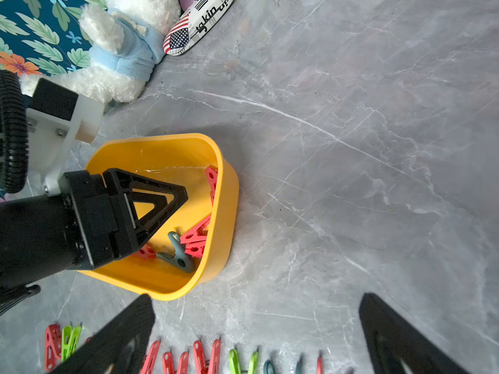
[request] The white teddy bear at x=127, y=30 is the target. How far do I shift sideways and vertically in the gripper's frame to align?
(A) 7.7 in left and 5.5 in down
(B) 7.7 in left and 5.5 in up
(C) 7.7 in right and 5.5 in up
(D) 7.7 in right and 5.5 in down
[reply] B
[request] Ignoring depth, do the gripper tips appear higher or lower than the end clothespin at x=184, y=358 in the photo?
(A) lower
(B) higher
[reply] B
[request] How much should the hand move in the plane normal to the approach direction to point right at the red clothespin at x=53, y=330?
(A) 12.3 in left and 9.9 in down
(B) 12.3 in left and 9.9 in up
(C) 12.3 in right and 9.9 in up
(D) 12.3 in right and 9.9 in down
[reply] A
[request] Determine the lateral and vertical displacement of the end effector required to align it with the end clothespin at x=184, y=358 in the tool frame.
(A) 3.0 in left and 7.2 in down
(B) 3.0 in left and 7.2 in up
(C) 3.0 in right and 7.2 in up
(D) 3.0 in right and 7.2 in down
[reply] A
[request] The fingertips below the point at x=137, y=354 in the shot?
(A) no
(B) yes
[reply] A
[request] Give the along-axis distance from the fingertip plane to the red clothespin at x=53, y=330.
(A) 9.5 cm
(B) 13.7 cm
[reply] B
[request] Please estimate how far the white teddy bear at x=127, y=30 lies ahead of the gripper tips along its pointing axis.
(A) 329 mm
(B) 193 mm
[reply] A
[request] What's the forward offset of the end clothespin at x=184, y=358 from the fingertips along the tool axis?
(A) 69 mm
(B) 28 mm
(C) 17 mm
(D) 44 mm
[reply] A
